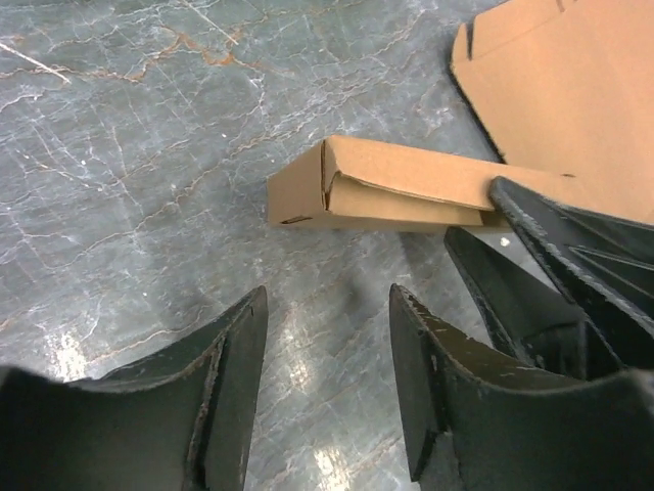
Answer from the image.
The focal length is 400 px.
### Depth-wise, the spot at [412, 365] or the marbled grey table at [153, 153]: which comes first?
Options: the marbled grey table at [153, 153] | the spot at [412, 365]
the spot at [412, 365]

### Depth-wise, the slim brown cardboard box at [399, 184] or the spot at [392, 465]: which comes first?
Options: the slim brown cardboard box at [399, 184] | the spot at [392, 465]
the slim brown cardboard box at [399, 184]

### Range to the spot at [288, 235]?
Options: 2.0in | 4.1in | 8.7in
8.7in

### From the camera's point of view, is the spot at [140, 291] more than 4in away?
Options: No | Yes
Yes

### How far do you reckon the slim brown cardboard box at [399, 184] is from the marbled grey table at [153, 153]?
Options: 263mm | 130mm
130mm

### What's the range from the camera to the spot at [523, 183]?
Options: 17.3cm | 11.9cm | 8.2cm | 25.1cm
17.3cm

